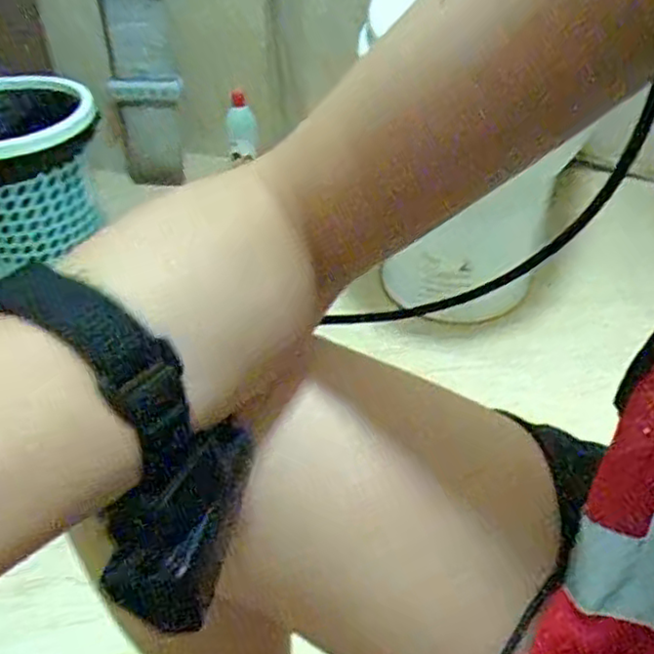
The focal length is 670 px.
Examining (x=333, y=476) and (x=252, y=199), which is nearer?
(x=252, y=199)

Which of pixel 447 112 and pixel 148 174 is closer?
pixel 447 112

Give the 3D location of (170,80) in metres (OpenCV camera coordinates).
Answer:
(-0.269, -0.423, 1.152)

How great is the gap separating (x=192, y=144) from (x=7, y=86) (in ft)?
1.387

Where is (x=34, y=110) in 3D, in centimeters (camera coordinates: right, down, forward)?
(-48.5, -35.9, 111.4)

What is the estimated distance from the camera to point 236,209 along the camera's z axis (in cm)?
26.3

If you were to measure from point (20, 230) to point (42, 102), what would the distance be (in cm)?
24.7

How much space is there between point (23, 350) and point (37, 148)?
796 millimetres

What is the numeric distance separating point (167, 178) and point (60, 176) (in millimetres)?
482

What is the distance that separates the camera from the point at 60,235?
1029 millimetres

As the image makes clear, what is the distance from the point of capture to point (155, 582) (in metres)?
0.225

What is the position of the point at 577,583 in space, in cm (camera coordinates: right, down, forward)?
(11.3, 11.6, 30.3)

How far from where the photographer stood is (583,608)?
300 millimetres

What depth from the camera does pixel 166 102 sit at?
1.179m

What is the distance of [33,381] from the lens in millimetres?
192

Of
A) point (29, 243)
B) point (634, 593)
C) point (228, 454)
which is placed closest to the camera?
point (228, 454)

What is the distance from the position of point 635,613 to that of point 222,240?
23.2 centimetres

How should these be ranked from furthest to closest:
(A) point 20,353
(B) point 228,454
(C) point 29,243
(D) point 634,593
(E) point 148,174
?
(E) point 148,174, (C) point 29,243, (D) point 634,593, (B) point 228,454, (A) point 20,353

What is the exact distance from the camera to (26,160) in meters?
0.902

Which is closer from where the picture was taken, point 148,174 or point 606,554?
point 606,554

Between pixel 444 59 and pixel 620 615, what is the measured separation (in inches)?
9.44

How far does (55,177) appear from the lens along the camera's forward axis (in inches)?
37.12

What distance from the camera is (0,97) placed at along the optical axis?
1.042 metres
